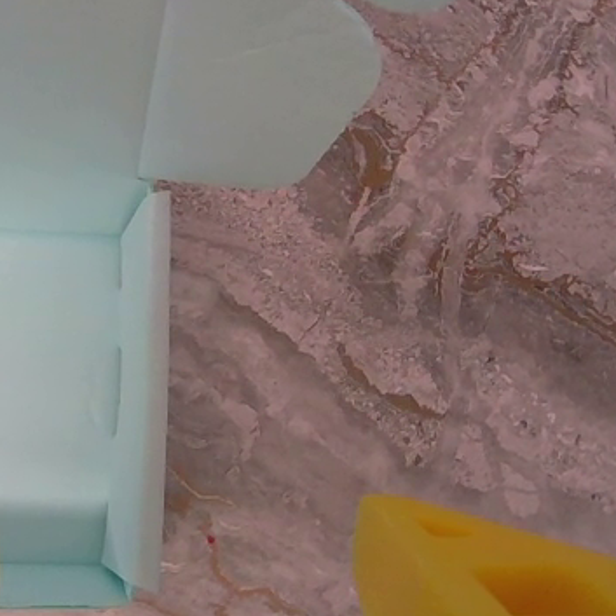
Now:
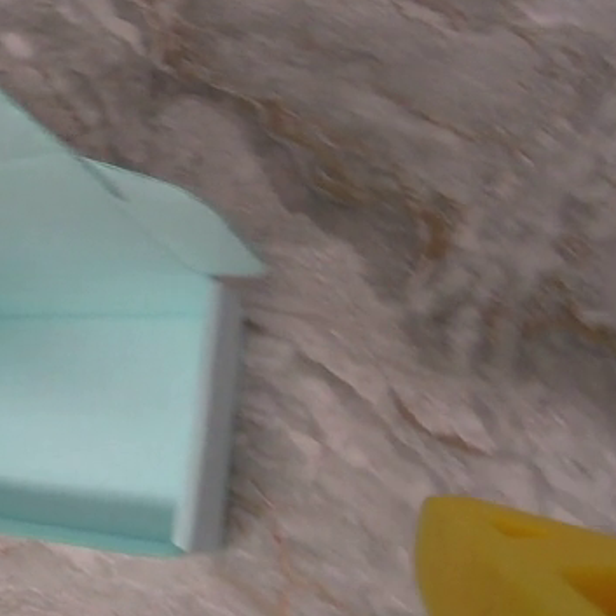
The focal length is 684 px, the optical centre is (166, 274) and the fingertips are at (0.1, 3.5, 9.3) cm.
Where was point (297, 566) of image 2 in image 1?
[238, 570]
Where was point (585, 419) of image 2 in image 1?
[528, 376]
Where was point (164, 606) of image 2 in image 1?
out of view
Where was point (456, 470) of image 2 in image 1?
[411, 436]
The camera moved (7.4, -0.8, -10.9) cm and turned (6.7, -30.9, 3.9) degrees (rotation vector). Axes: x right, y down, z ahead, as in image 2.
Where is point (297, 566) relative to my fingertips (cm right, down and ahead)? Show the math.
Same point in image 1: (238, 570)
Lens distortion: small
Without the rotation = (238, 570) rotated by (-6.7, 30.9, -3.9) degrees = (738, 746)
Disparity in x = 738 - 297 = 441 px
Pixels from centre = 738 - 166 = 572 px
Depth = (focal length · move right - pixels from centre · move ahead) / disparity = (684 · 7.4 - 572 · (-10.9)) / 441 = (5061.6 - (-6234.8)) / 441 = 11296.4 / 441 = 25.6 cm
Right of the camera = (x - centre x) · depth / focal length = (297 - 166) · 25.6 / 684 = 4.9 cm
Down from the camera = (y - centre y) · depth / focal length = (566 - 274) · 25.6 / 684 = 10.9 cm
From the fingertips = (right, down, depth) - fingertips = (4.9, 10.9, 25.6) - (0.1, 3.5, 9.3) = (4.8, 7.4, 16.3) cm
Would the fingertips close on that exact spot? no
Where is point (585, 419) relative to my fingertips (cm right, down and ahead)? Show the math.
Same point in image 1: (528, 376)
Lens distortion: small
Without the rotation = (528, 376) rotated by (-6.7, 30.9, -3.9) degrees = (1348, 505)
Disparity in x = 1348 - 585 = 763 px
Pixels from centre = 1348 - 166 = 1182 px
Depth = (focal length · move right - pixels from centre · move ahead) / disparity = (684 · 7.4 - 1182 · (-10.9)) / 763 = (5061.6 - (-12883.8)) / 763 = 17945.4 / 763 = 23.5 cm
Right of the camera ≈ 14.5 cm
Down from the camera ≈ 5.1 cm
From the fingertips = (right, down, depth) - fingertips = (14.5, 5.1, 23.5) - (0.1, 3.5, 9.3) = (14.4, 1.6, 14.2) cm
Would the fingertips close on that exact spot? no
